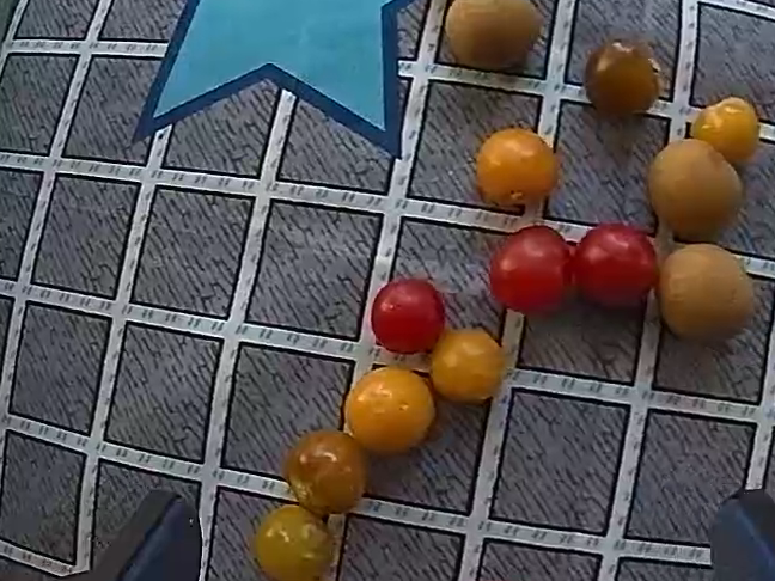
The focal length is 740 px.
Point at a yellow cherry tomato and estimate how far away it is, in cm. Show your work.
Location: (388, 409)
Endpoints: (345, 410), (434, 410)
Apparent size = 434 - 345 = 89 px
True size ≈ 2.3 cm
Distance from the camera = focal length × true size / apparent size = 740 × 2.3 / 89 = 19.1 cm
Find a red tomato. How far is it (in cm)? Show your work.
Location: (614, 263)
Endpoints: (572, 258), (657, 270)
Apparent size = √((657 - 572)² + (270 - 258)²) = 86 px
True size ≈ 2.3 cm
Distance from the camera = focal length × true size / apparent size = 740 × 2.3 / 86 = 19.8 cm
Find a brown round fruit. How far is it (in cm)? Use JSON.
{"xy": [694, 188], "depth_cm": 18.9}
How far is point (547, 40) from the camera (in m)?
0.22
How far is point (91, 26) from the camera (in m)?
0.22
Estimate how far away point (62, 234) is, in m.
0.22
